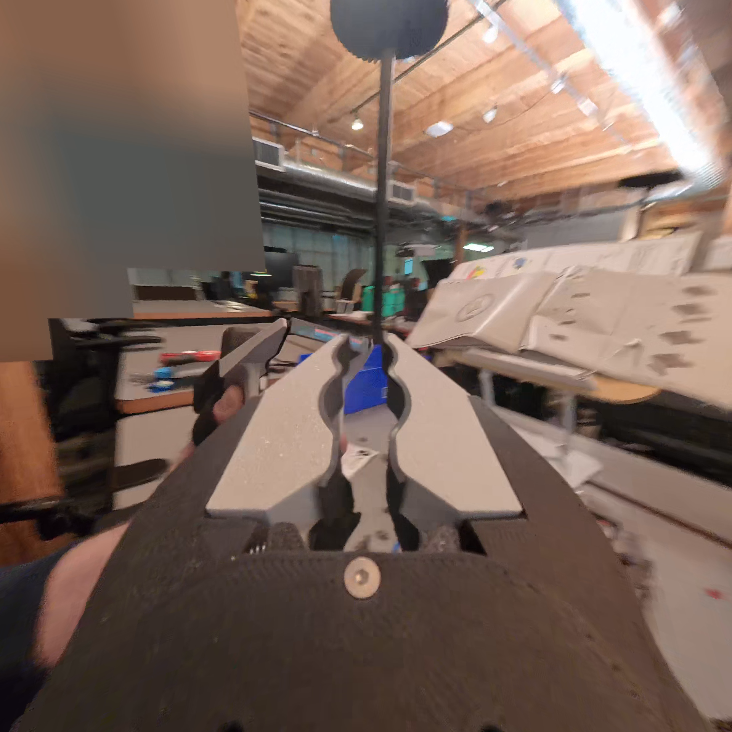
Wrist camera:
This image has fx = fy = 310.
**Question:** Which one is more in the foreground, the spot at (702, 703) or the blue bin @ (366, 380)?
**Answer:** The spot at (702, 703), I think.

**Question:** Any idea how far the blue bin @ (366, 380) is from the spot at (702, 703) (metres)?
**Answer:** Around 0.576m, point to point.

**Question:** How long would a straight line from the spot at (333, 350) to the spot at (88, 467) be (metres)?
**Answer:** 2.120m or so.

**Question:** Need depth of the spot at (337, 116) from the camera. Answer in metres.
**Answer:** That's 4.347m.

